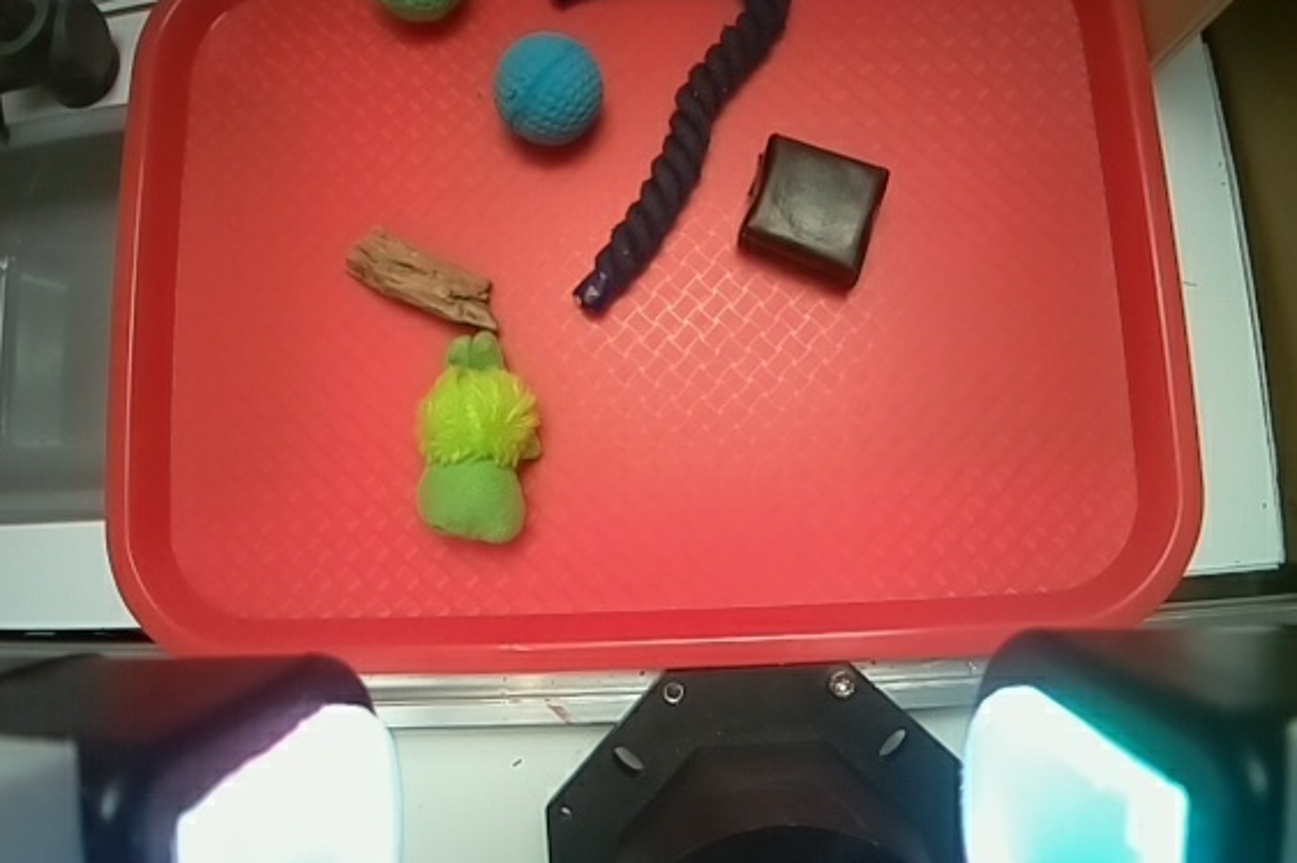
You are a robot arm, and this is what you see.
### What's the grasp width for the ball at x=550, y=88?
39 millimetres

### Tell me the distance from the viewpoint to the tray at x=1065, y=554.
278 millimetres

